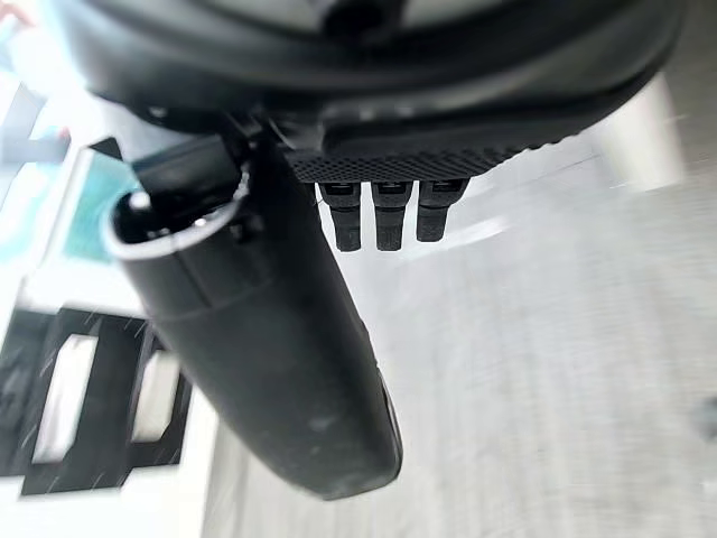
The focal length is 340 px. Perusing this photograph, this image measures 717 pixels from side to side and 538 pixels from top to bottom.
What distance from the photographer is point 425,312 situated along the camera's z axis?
81.6 cm

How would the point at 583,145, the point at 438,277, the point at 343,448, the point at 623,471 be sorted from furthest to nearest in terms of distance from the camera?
the point at 438,277 → the point at 583,145 → the point at 623,471 → the point at 343,448

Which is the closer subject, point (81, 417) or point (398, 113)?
point (398, 113)

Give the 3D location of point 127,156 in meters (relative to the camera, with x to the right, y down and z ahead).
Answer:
(-0.035, -0.017, 0.050)

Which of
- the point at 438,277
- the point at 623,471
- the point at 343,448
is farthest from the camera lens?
the point at 438,277

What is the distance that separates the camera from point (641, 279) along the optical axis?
0.536 meters

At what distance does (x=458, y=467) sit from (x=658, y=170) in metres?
0.602

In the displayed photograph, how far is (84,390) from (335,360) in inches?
44.75

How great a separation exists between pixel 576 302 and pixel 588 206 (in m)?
0.177

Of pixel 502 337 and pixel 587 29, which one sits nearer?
pixel 587 29

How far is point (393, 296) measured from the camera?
0.899 meters

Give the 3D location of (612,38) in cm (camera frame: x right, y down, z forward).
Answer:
(3.2, -3.0, 4.3)

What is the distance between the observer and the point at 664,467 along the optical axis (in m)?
0.460

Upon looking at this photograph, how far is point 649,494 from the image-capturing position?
463 millimetres

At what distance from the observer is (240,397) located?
58mm

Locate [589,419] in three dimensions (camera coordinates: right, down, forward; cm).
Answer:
(36.1, 23.4, 53.6)

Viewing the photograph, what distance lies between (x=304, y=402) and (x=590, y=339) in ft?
2.110

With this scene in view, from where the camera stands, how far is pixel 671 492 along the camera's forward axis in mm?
447

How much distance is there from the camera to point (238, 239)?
0.047 m

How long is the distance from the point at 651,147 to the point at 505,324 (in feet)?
1.194

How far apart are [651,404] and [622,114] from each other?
1.339 feet

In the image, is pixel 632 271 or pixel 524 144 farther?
pixel 632 271

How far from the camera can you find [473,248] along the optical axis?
0.767 meters
